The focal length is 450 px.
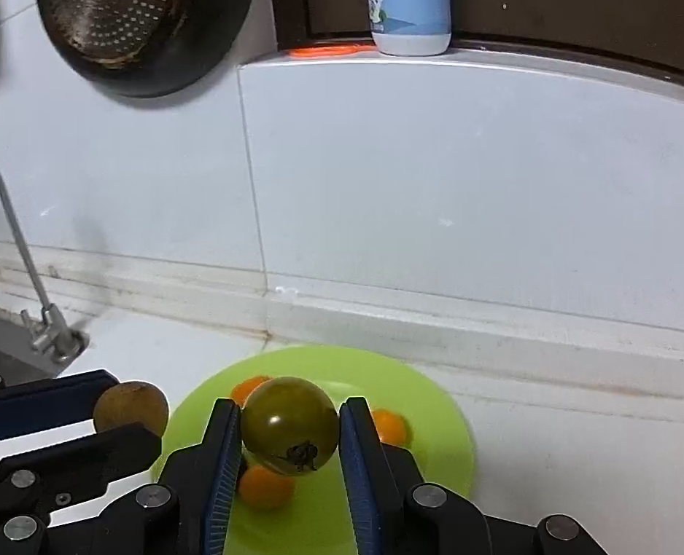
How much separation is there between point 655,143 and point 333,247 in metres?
0.265

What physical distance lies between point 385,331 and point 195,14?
28.7 cm

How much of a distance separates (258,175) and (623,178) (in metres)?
0.279

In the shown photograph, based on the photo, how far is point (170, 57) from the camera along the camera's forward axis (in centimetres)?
28.2

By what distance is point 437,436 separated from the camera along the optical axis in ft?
0.963

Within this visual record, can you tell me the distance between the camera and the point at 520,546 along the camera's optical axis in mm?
69

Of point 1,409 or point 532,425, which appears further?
point 532,425

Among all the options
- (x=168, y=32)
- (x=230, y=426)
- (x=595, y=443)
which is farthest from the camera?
(x=595, y=443)

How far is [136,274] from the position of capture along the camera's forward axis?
445mm

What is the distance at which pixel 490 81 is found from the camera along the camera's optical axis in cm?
26.4

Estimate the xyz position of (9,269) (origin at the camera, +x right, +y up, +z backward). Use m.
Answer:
(-0.476, 0.016, -0.519)

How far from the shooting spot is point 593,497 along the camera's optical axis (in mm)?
253

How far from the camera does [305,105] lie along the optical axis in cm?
30.9

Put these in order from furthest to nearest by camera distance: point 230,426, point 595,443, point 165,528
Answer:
point 595,443 → point 230,426 → point 165,528

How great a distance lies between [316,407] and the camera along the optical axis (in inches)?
4.56

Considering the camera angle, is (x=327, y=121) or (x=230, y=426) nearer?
(x=230, y=426)

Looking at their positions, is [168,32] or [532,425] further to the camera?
[532,425]

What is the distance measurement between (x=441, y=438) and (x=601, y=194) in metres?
0.205

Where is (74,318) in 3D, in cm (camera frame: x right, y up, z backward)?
(-30.7, -4.7, -45.1)

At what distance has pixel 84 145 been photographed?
38.2cm

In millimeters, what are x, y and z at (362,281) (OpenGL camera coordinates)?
(17, -3, -376)

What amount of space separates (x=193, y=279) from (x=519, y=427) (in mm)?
327

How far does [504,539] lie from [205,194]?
0.360 meters
